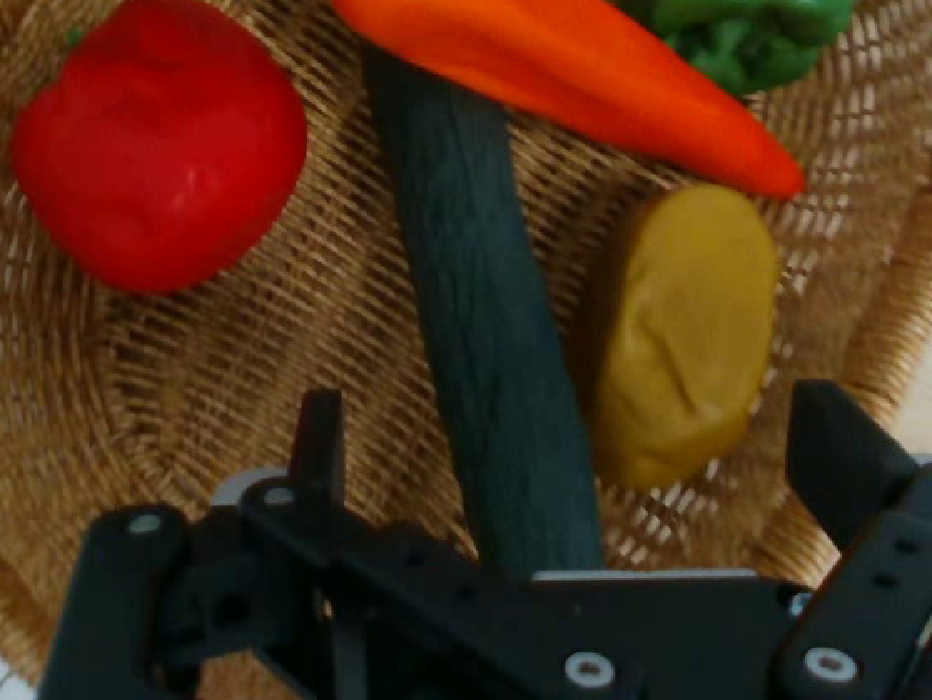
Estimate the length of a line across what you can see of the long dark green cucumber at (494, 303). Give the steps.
True span ≈ 3.5 cm
Opposite edges: (421, 323), (545, 291)
Apparent span = √((545 − 421)² + (323 − 291)²) = 128 px
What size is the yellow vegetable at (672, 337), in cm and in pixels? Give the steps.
True span ≈ 8.8 cm
Opposite edges: (637, 488), (708, 186)
Apparent span = √((708 − 637)² + (488 − 186)²) = 310 px
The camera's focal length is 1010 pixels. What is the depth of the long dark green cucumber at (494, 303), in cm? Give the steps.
Distance from the camera = focal length × true span / apparent span = 1010 × 3.5 / 128 = 27.6 cm
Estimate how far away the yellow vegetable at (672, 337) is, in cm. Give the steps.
Distance from the camera = focal length × true span / apparent span = 1010 × 8.8 / 310 = 28.7 cm
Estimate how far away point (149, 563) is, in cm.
12.0
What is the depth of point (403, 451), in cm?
31.7
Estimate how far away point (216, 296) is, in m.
0.319
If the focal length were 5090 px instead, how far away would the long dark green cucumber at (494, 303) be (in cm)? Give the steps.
Distance from the camera = focal length × true span / apparent span = 5090 × 3.5 / 128 = 139.2 cm
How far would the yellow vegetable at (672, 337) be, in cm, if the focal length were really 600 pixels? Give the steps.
Distance from the camera = focal length × true span / apparent span = 600 × 8.8 / 310 = 17.0 cm
